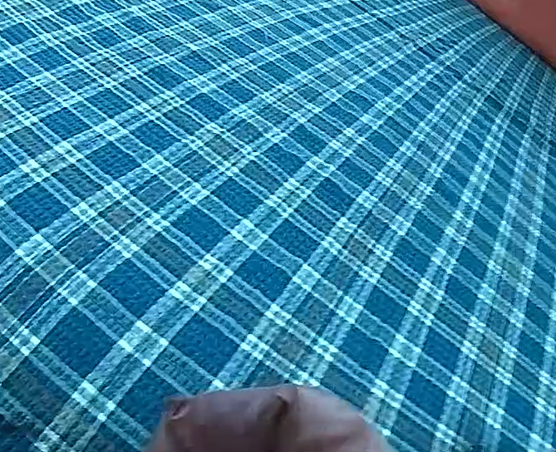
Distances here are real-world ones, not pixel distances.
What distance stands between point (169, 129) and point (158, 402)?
0.161 meters

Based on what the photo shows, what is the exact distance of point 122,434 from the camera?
0.548 ft

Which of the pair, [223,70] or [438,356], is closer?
[438,356]

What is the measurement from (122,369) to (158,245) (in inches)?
2.53

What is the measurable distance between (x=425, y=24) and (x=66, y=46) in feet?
1.607

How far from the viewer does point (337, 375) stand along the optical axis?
0.222 metres

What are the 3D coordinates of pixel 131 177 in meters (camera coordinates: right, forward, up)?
(-0.074, 0.251, 0.026)

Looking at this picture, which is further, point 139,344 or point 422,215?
point 422,215

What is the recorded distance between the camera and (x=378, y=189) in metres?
0.332

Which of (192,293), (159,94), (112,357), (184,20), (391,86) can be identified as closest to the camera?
(112,357)

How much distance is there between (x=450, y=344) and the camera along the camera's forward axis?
26.3cm

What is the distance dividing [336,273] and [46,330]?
0.148 metres

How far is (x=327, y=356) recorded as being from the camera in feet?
0.747

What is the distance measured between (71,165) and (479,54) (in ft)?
1.984

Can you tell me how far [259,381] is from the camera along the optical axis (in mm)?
204

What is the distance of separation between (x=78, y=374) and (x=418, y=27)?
59.2 centimetres

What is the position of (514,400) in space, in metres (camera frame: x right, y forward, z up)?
(0.133, 0.255, -0.097)

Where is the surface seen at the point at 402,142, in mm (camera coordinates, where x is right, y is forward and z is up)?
(93, 385, 66)

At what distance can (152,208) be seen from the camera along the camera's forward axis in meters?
0.243

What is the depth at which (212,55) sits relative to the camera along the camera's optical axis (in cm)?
36.0

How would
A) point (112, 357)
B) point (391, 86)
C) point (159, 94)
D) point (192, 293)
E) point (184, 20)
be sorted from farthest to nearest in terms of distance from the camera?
point (391, 86) > point (184, 20) > point (159, 94) > point (192, 293) > point (112, 357)

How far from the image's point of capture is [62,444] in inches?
6.13

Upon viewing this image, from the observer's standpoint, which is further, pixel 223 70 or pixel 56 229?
pixel 223 70
